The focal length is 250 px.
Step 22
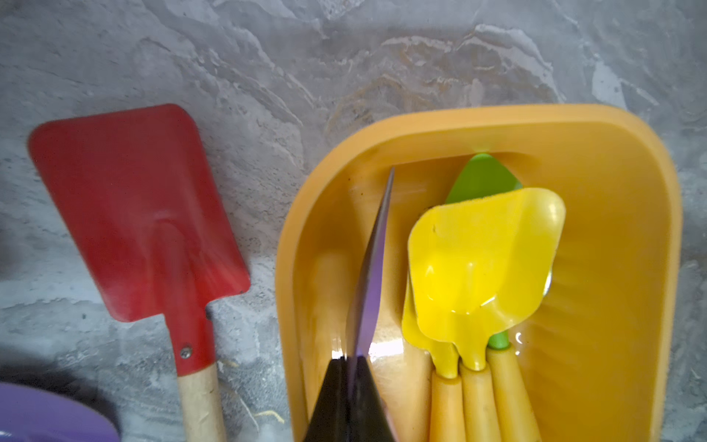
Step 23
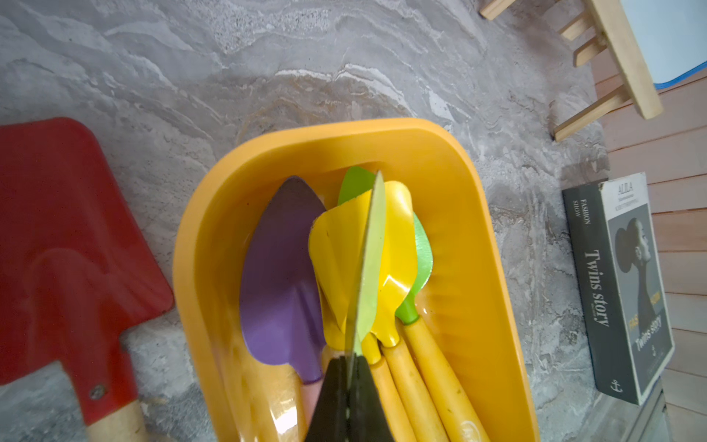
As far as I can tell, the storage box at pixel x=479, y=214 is 6.1in from the camera.
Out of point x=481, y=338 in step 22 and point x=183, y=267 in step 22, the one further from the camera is point x=481, y=338 in step 22.
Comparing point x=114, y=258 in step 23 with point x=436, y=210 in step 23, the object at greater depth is point x=436, y=210 in step 23.
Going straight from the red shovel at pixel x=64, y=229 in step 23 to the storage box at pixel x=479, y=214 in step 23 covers 8.2in.
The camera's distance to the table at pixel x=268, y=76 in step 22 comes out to 4.9in.
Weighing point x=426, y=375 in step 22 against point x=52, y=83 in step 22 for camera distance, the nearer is point x=52, y=83 in step 22.
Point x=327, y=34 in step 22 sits 5.0in from the camera.
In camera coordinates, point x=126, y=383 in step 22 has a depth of 5.2in.
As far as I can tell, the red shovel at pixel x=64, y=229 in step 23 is 4.1in from the camera.
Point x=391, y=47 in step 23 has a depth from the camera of 8.3in.
